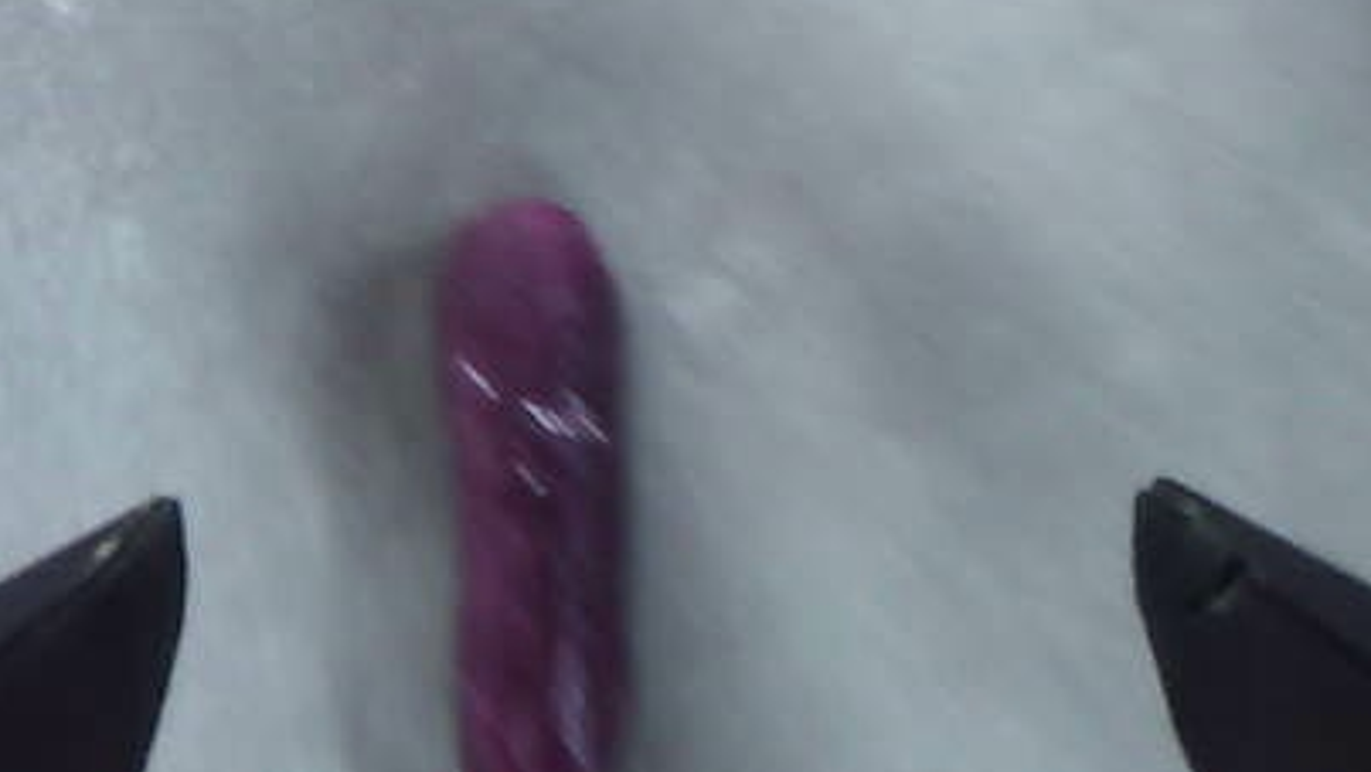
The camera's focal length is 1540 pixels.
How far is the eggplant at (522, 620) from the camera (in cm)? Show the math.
True size ≈ 3.3 cm
Edge pixels: (457, 622), (620, 617)
Size in pixels = √((620 - 457)² + (622 - 617)²) = 163 px
Depth = focal length × true size / size in pixels = 1540 × 3.3 / 163 = 31.2 cm
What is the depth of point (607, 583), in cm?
31.3
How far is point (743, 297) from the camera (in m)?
0.351
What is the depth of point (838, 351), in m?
0.343
